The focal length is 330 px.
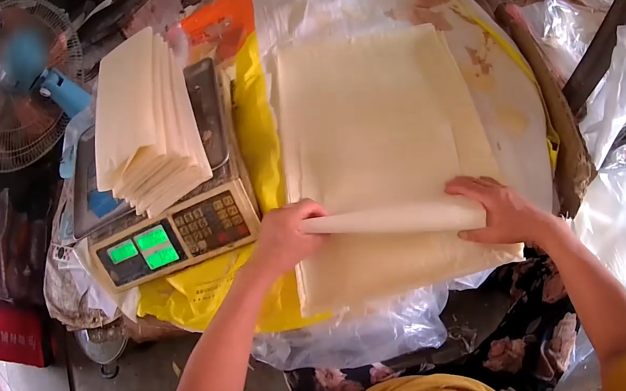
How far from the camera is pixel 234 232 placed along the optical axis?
48.3cm

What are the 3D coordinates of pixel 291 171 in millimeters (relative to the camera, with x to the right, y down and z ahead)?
(-35, -39, 522)

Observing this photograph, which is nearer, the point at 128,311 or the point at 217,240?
the point at 217,240

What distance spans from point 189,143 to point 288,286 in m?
0.242

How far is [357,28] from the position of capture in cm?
60.8

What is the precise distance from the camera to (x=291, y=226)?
39.0 centimetres

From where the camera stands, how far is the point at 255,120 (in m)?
0.549

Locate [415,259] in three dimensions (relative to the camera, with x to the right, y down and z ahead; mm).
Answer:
(143, 91, 440)

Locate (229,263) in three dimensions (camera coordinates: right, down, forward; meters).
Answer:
(-0.132, 0.104, 0.492)

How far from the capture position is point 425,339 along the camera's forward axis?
1.535ft

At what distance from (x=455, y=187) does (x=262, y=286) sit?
0.934ft

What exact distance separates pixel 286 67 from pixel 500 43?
0.439 metres

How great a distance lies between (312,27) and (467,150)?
1.311ft

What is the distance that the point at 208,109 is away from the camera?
491 mm

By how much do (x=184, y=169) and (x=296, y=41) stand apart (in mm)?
367

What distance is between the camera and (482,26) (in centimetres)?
57.5

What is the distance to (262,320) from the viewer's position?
463 millimetres

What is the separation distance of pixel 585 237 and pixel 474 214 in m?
0.534

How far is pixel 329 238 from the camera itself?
1.457ft
